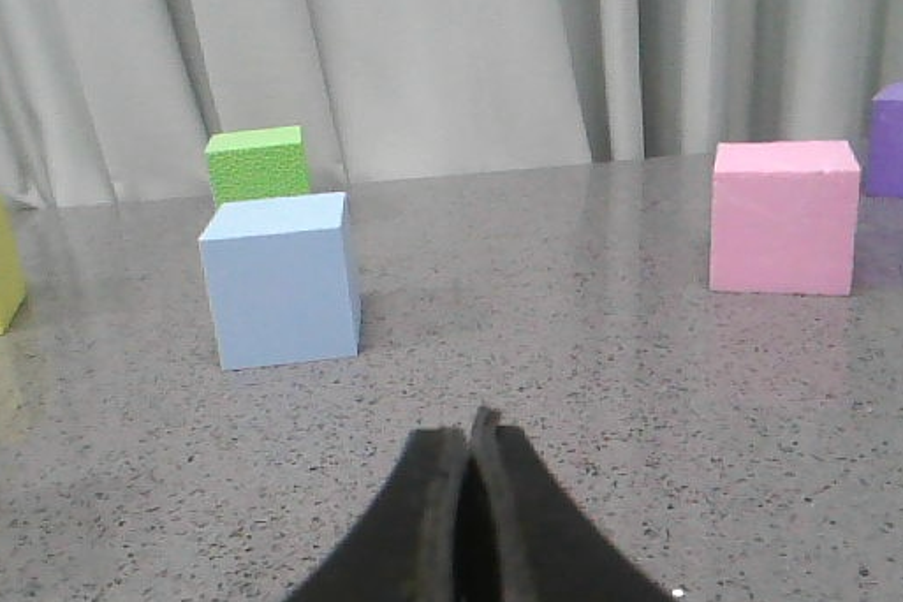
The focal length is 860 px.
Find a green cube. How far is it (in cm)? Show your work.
Position in the image: (254, 164)
Edge pixels: (210, 170), (306, 157)
Apparent size = sqrt((306 - 210)^2 + (170 - 157)^2) = 97 px
Physical size: about 6.0 cm
Distance from the camera = focal length * physical size / apparent size = 860 * 6.0 / 97 = 53.2 cm
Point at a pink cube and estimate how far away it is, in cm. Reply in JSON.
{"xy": [785, 196], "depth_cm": 39.4}
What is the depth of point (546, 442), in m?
0.306
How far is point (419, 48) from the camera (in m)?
0.666
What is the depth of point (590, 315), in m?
0.407
